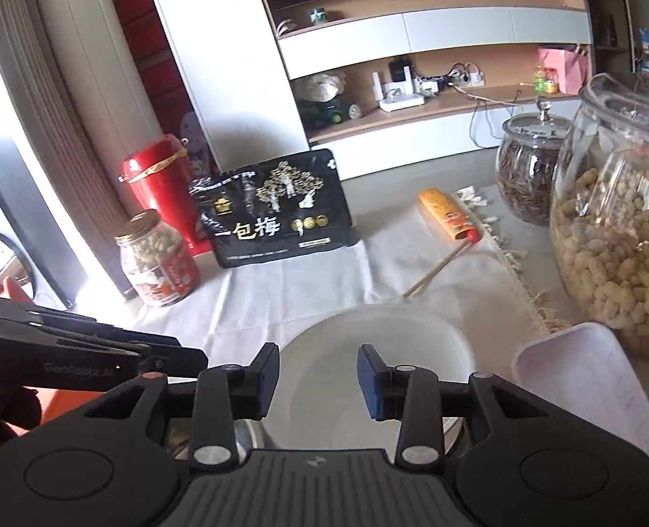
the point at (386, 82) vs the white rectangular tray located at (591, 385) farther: The point at (386, 82)
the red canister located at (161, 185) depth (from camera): 47.0 inches
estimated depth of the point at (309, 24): 53.5 inches
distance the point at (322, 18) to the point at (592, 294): 62.8 inches
